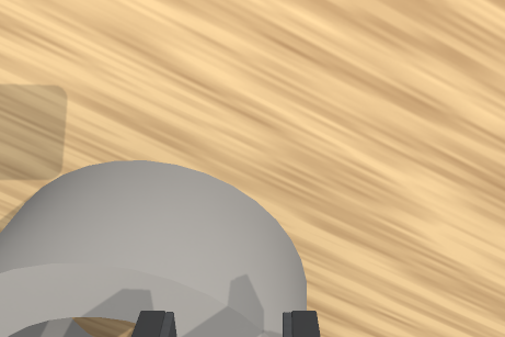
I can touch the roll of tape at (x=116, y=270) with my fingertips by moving 1.1in left, 0.1in up and 0.6in forward.
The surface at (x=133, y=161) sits 2.8in from the gripper's fingertips.
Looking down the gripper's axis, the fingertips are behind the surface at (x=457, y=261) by 2.3in.
